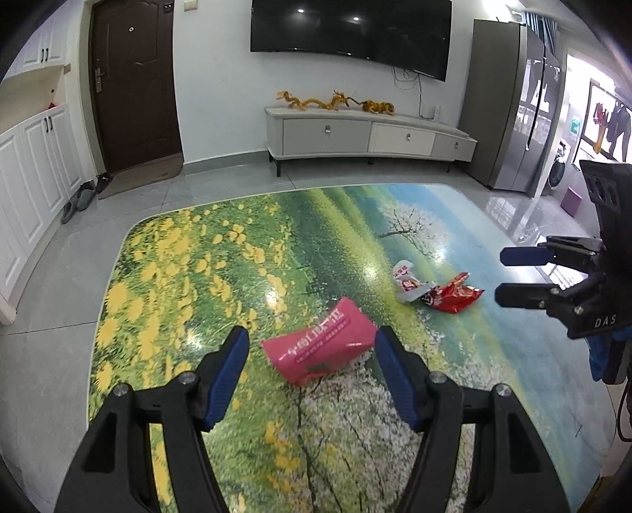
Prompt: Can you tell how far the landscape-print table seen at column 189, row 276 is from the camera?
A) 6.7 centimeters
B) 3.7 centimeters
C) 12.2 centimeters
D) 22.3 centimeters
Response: D

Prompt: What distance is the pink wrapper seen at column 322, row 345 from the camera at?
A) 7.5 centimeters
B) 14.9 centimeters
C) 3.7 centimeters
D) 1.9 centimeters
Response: B

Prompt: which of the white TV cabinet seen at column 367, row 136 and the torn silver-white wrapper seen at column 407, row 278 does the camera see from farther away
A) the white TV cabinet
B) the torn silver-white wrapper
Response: A

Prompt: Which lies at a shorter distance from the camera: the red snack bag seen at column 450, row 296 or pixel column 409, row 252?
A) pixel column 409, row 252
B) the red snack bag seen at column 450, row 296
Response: B

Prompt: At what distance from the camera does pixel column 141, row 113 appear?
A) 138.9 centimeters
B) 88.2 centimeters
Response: A

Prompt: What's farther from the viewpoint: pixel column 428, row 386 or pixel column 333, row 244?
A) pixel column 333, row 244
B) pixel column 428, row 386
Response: A

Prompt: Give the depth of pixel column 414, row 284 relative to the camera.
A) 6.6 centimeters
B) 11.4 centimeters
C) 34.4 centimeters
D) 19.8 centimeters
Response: D

